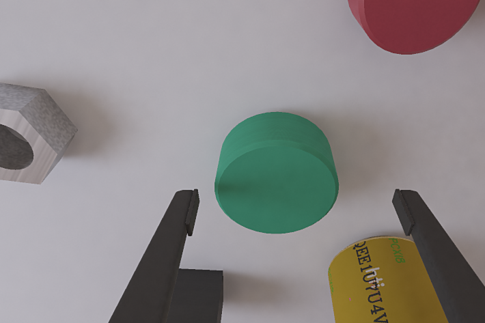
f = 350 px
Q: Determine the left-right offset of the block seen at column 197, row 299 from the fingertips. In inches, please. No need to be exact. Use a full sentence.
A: Measured sideways from the fingers, the position of the block seen at column 197, row 299 is 2 inches left.
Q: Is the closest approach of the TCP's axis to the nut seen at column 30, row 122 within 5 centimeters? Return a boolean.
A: False
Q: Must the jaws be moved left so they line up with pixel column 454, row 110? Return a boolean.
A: False
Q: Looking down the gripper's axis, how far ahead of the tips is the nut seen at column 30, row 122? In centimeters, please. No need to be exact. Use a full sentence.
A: The gripper's remaining advance to be level with the nut seen at column 30, row 122 is 1 centimeter.
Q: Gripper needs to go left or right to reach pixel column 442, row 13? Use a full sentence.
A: Measured against the claw, pixel column 442, row 13 lies right.
